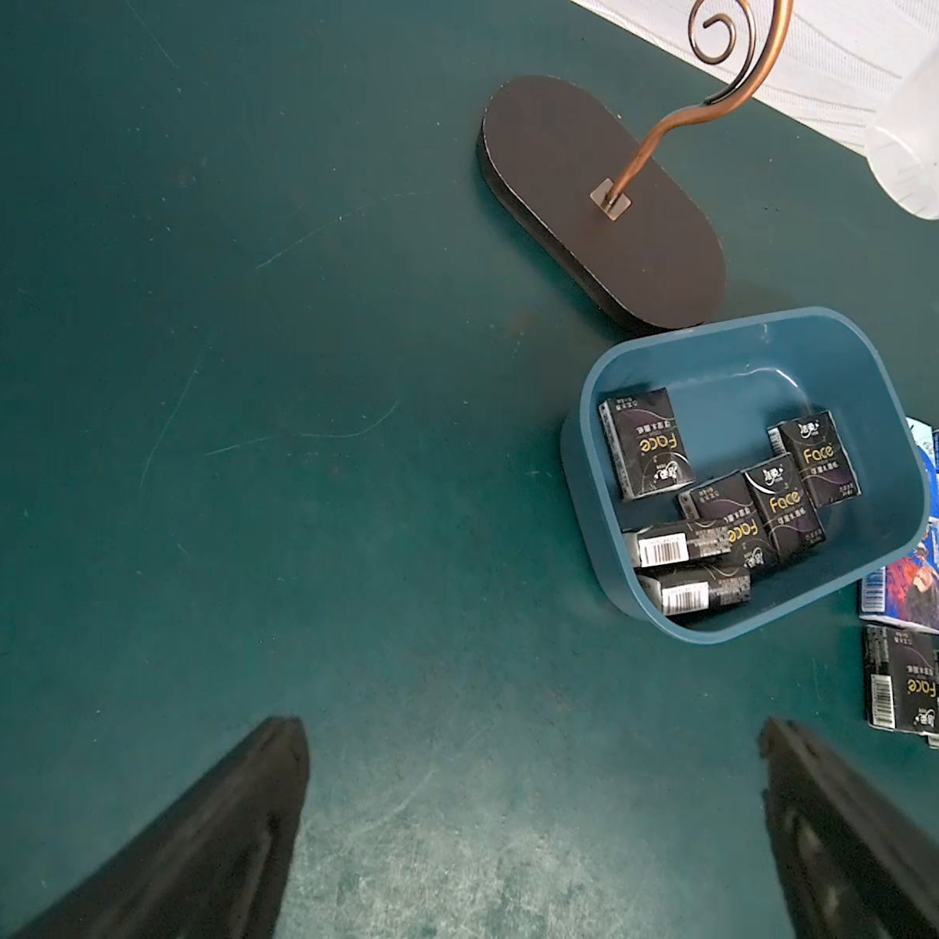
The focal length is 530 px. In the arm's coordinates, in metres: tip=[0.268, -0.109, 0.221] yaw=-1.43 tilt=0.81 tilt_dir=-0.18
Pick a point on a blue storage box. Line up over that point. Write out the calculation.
Blue storage box: pixel (764, 369)
Spot straight below the gripper: (415, 669)
Offset right in the image ≈ 0.247 m
Offset up in the image ≈ 0.194 m
Image right, in the arm's axes = (cos(yaw), sin(yaw)) = (cos(-1.43), sin(-1.43)) = (0.140, -0.990)
Image up, in the arm's axes = (-sin(yaw), cos(yaw)) = (0.990, 0.140)
Move = offset right × image right + offset up × image up = 0.247 × (0.140, -0.990) + 0.194 × (0.990, 0.140) = (0.227, -0.217) m
Goal = tip + move = (0.268, -0.109) + (0.227, -0.217) = (0.495, -0.326) m
Length of the move = √(0.227² + (-0.217)²) = 0.314 m
Lined up already (within 0.02 m)? 0.314 ≥ 0.02, so no
